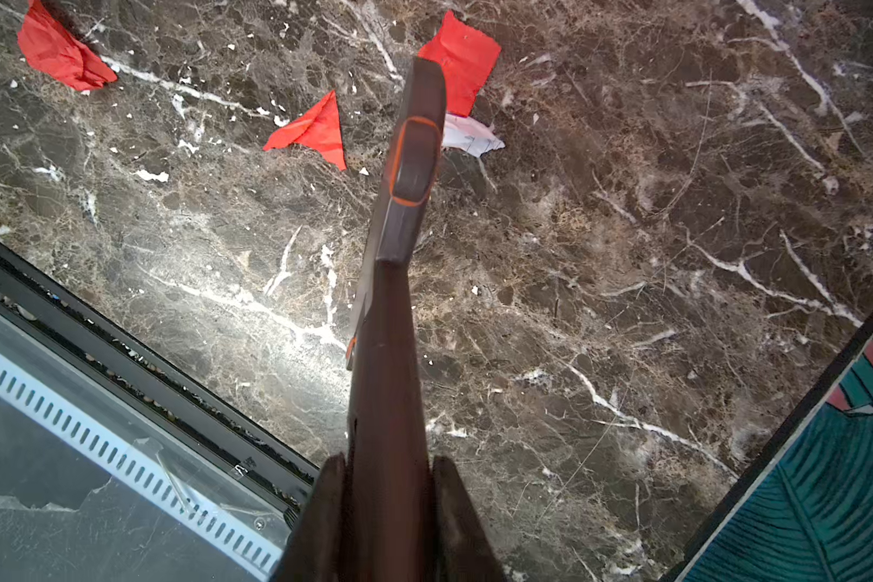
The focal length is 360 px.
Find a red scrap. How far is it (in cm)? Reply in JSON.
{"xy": [59, 55], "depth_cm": 32.9}
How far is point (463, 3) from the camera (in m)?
0.326
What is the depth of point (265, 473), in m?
0.372
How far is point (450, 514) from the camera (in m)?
0.069
